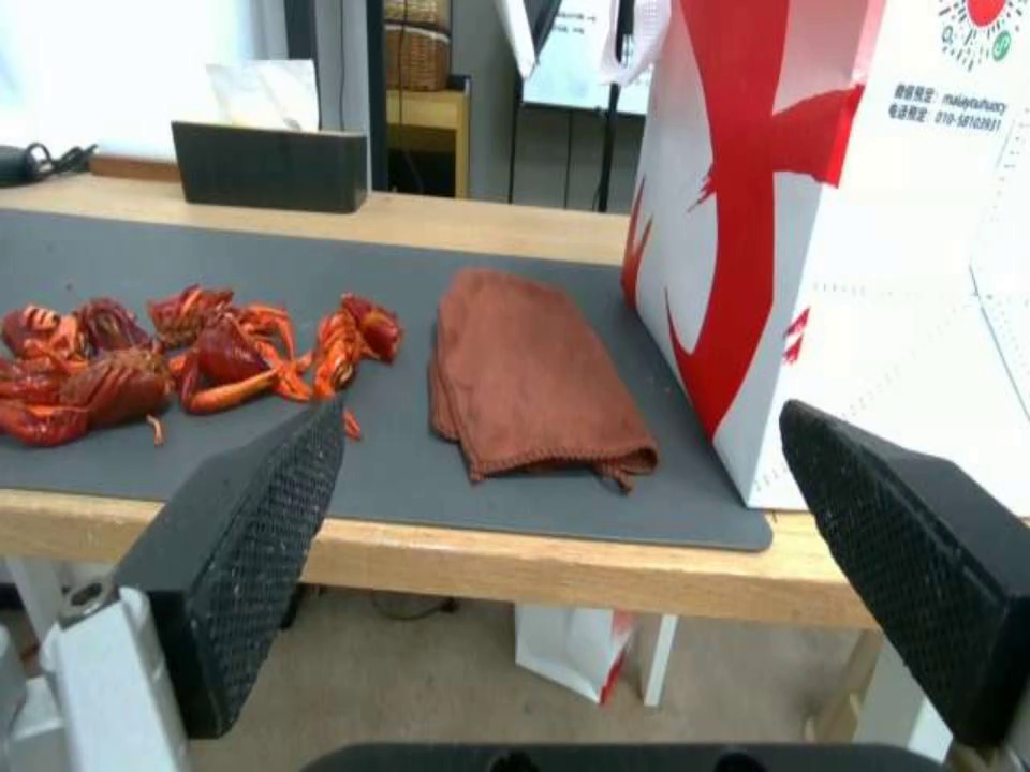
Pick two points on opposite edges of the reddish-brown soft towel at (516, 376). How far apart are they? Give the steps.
True size: about 13.2 cm
Opposite edges: (429, 372), (622, 383)
Size in pixels = sqrt((622 - 429)^2 + (383 - 372)^2) = 193 px
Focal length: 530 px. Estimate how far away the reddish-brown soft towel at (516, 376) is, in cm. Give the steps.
Distance = focal length * true size / size in pixels = 530 * 13.2 / 193 = 36.2 cm
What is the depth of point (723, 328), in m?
0.305
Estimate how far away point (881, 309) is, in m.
0.250
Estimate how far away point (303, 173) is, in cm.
70.2
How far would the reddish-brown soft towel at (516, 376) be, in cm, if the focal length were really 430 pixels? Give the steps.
Distance = focal length * true size / size in pixels = 430 * 13.2 / 193 = 29.4 cm
